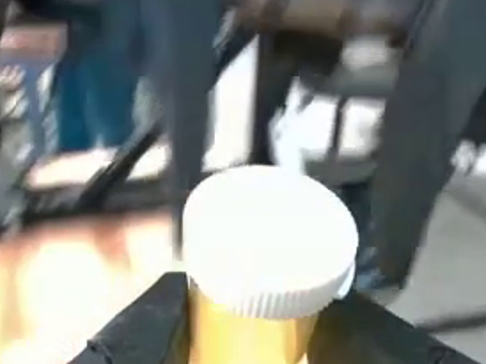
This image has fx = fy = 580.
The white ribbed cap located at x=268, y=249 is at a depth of 8.8 cm.
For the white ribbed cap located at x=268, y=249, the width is 2.7 cm.
